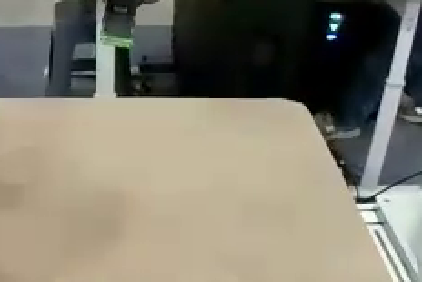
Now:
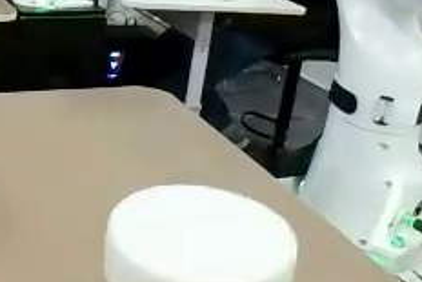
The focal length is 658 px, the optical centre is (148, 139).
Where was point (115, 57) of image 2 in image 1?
[336, 19]
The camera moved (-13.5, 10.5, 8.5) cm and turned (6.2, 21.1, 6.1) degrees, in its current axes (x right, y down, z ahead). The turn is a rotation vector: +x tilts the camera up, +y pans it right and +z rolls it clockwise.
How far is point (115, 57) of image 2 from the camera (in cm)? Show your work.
In image 1: (336, 19)
Lens distortion: too large to triangulate
Estimated depth ≈ 262.8 cm
